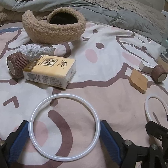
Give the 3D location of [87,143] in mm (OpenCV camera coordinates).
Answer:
(6, 63, 97)

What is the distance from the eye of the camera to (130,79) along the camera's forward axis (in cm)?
18.1

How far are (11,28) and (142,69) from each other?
1.659ft

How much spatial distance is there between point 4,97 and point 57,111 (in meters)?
0.090

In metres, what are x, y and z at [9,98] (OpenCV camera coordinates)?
(-0.111, 0.020, 0.123)

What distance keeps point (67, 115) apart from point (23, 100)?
6.8cm

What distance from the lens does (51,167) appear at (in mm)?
73

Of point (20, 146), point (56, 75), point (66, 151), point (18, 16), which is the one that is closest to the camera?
point (20, 146)

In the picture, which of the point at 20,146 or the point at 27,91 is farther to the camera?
the point at 27,91

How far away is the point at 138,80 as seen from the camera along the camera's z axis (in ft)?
0.601

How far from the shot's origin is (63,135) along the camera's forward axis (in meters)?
0.100

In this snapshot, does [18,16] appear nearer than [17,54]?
No

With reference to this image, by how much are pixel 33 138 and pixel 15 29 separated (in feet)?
1.386

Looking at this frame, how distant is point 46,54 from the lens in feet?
0.597

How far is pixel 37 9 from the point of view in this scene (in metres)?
0.440

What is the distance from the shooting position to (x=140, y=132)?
0.116m

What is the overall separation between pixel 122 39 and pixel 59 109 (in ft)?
1.029

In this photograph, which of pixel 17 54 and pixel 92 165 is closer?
pixel 92 165

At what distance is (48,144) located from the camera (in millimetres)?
90

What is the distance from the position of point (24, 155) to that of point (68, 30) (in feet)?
0.677

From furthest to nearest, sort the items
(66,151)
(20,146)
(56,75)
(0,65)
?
(0,65), (56,75), (66,151), (20,146)

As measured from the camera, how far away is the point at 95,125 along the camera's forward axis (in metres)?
0.112

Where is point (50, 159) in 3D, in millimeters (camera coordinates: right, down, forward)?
(-30, 76, 78)
